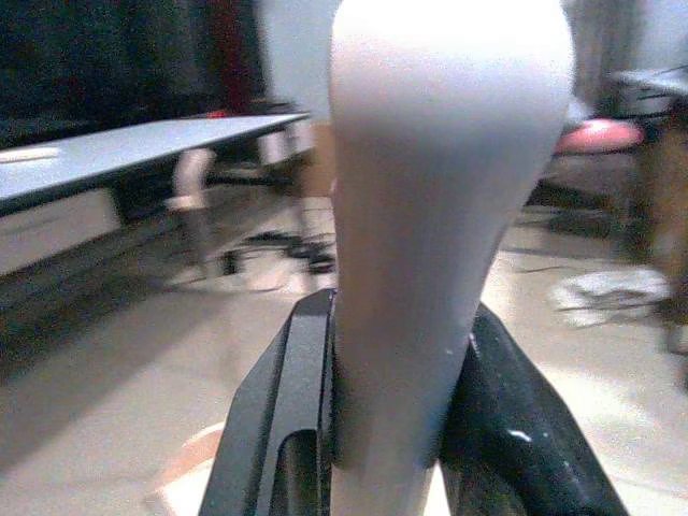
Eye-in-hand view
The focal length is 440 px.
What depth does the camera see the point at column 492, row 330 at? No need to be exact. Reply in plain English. The point at column 492, row 330 has a depth from the camera of 7 cm.
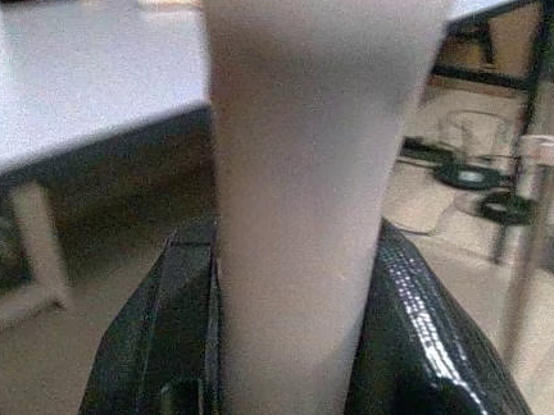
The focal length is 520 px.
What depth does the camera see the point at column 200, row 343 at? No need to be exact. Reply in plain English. The point at column 200, row 343 has a depth from the camera of 6 cm.
